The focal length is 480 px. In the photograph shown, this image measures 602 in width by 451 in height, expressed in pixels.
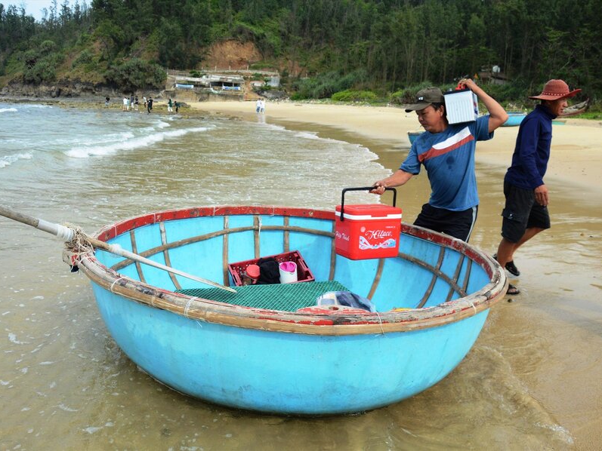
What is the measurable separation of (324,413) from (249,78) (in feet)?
263

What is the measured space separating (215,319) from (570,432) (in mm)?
2125

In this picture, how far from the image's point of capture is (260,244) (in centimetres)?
478

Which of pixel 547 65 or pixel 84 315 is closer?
pixel 84 315

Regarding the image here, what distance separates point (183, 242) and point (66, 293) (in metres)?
1.38

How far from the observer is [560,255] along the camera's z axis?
5.92 metres

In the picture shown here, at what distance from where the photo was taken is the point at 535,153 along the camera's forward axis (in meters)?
4.24

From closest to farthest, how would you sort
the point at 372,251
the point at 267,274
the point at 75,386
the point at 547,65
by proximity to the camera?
the point at 75,386
the point at 372,251
the point at 267,274
the point at 547,65

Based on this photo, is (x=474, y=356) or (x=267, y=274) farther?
(x=267, y=274)

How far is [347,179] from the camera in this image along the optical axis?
1130cm

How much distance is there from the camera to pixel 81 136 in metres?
21.2

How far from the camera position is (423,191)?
32.2 feet

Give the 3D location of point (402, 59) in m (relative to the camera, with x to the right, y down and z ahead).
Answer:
(13.03, -21.23, 62.35)

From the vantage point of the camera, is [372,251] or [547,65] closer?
[372,251]

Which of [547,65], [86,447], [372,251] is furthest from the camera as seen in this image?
[547,65]

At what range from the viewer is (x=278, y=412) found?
274 cm

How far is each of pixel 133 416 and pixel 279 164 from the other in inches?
456

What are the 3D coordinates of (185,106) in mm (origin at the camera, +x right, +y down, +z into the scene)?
(-12646, -13012, 52608)

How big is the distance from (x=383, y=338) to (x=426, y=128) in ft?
6.99

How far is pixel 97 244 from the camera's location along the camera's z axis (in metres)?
3.07

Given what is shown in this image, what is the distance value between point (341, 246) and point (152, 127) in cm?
2609

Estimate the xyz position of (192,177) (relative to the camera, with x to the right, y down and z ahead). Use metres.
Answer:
(-2.66, -1.18, 11.83)

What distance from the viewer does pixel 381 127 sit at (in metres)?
27.1
